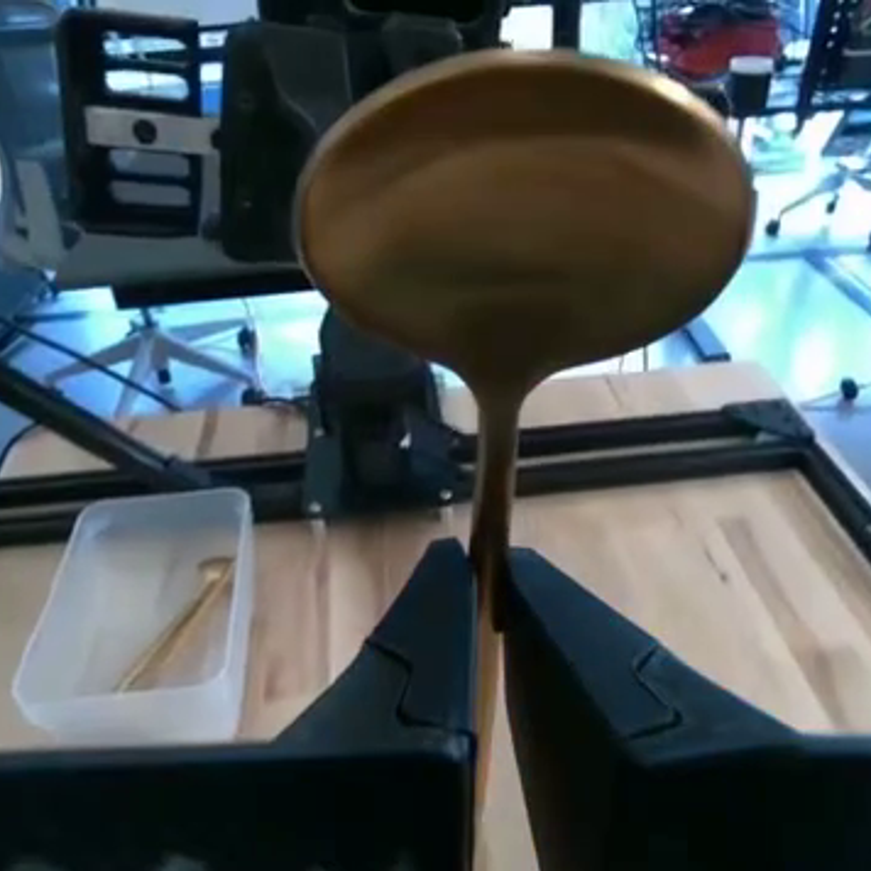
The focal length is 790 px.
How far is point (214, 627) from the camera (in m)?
0.573
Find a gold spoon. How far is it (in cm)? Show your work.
Location: (529, 196)
Endpoints: (308, 165), (594, 361)
Size in the image = √((594 − 308)² + (361 − 165)²) = 347 px
Physical size ≈ 3.9 cm
Distance = focal length × physical size ÷ size in the image = 790 × 3.9 ÷ 347 = 8.9 cm
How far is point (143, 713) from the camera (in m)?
0.456
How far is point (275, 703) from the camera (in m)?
0.520
